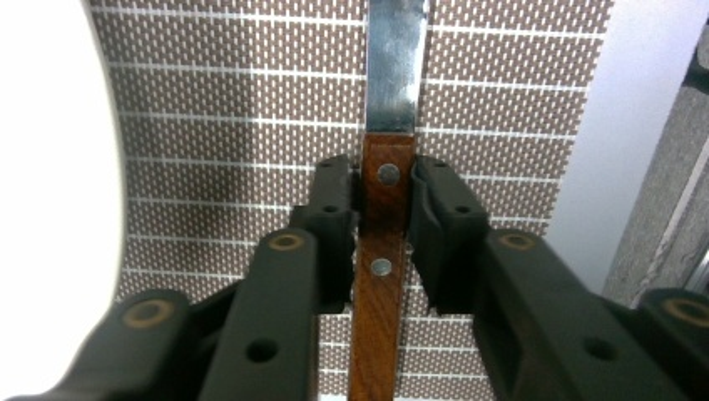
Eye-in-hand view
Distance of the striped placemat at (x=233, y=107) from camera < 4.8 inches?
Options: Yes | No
Yes
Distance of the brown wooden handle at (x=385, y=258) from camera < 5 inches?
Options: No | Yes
Yes
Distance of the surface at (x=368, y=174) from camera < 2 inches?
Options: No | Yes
No
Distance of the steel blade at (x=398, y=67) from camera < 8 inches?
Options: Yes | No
Yes
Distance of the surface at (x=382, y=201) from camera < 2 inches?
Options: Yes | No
No
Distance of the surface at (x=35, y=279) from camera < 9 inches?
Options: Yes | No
Yes
